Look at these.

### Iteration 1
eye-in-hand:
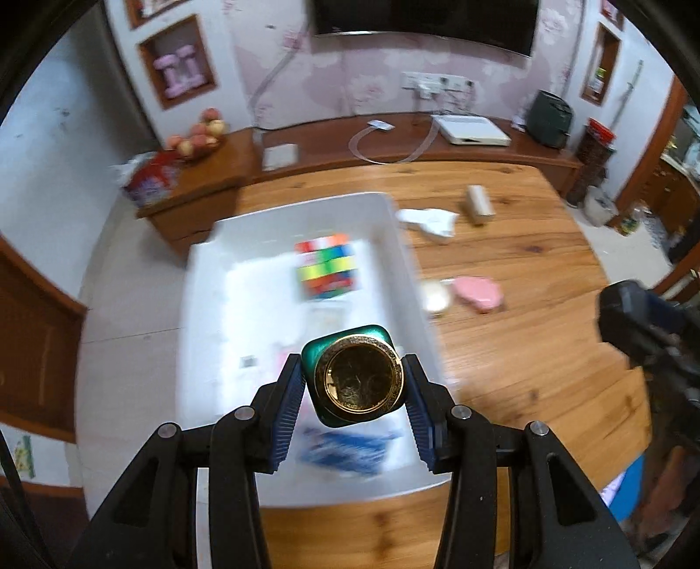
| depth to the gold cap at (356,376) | 97 mm |

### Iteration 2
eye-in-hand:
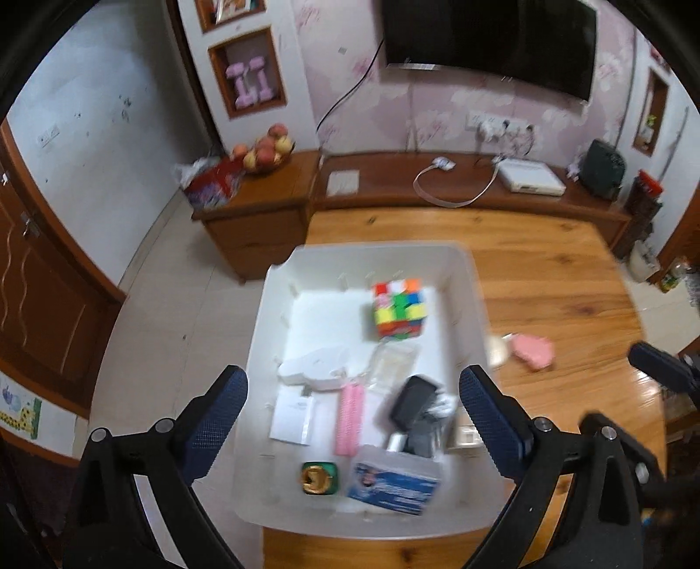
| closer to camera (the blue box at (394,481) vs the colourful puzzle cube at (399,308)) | the blue box |
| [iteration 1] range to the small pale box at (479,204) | 361 mm |
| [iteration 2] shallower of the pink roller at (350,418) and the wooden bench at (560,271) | the pink roller |
